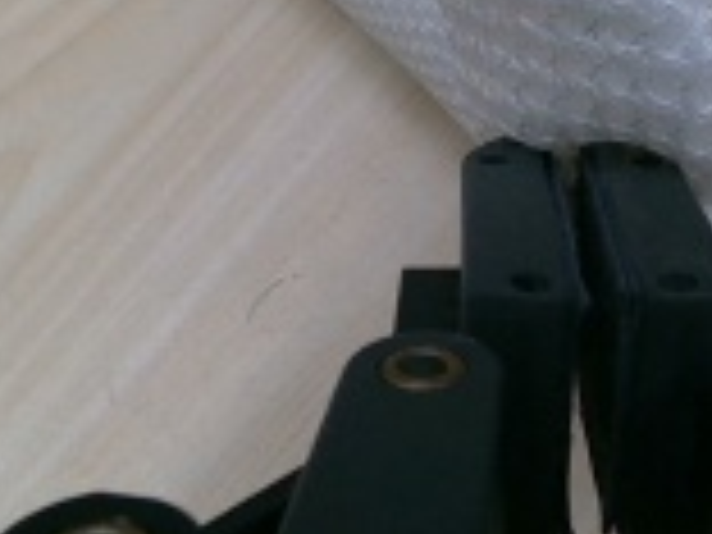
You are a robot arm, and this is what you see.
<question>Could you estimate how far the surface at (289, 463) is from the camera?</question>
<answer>That's 18.0 cm.</answer>
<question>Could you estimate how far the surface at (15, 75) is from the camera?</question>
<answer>That's 21.6 cm.</answer>
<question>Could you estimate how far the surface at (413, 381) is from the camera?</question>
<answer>That's 7.4 cm.</answer>
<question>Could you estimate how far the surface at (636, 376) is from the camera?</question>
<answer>That's 8.1 cm.</answer>
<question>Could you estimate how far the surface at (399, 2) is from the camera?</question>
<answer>That's 18.4 cm.</answer>
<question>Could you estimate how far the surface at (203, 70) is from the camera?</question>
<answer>That's 20.9 cm.</answer>
